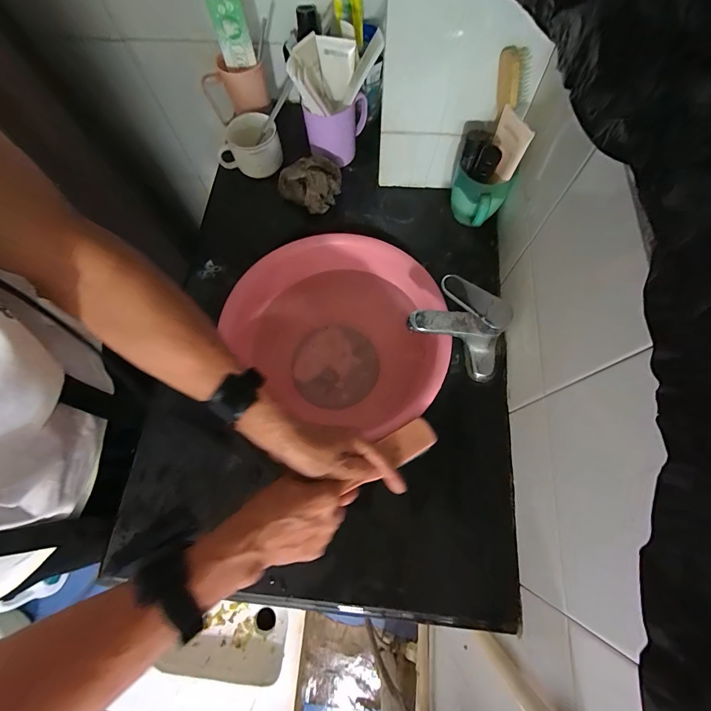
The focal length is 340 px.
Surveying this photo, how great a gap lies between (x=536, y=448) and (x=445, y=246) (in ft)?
1.12

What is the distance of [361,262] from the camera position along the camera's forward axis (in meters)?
0.58

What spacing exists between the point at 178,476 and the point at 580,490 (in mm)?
500

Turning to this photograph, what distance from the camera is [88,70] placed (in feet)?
2.14

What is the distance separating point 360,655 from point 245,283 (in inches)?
43.15

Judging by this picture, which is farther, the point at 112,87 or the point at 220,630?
the point at 220,630

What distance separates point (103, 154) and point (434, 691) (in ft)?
4.78

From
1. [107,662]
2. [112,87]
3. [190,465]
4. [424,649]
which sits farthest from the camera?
[424,649]

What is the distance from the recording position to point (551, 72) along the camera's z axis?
39.2cm

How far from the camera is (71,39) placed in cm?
61.2

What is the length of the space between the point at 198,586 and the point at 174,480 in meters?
0.22

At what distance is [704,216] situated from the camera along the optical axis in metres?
0.17

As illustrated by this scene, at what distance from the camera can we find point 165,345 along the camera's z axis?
0.31 metres

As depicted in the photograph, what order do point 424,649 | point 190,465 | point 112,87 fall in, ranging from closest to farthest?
point 190,465 → point 112,87 → point 424,649

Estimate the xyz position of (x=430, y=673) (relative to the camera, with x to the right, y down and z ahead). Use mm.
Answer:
(180, 763, 813)

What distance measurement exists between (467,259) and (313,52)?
0.39 m

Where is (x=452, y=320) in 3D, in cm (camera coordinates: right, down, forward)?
(12.9, -4.7, 45.3)

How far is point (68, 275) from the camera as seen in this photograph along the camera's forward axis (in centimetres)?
26.4

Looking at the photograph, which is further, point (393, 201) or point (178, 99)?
point (178, 99)

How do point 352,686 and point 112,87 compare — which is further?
point 352,686

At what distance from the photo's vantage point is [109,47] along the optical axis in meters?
0.64

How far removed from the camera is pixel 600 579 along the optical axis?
1.137ft

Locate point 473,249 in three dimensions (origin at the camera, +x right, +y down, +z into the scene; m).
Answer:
(0.194, -0.173, 0.556)
